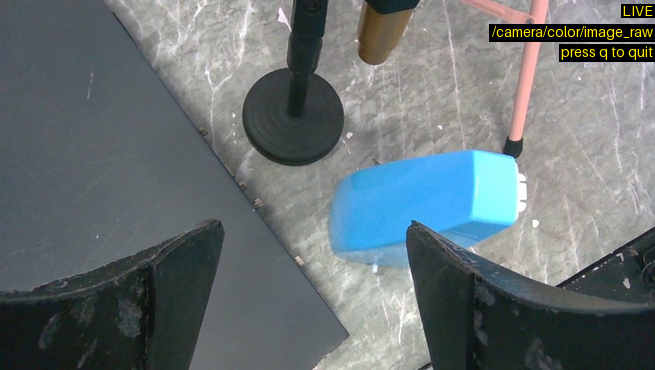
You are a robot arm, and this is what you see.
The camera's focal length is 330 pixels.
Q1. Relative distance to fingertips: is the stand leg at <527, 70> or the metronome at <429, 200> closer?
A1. The metronome

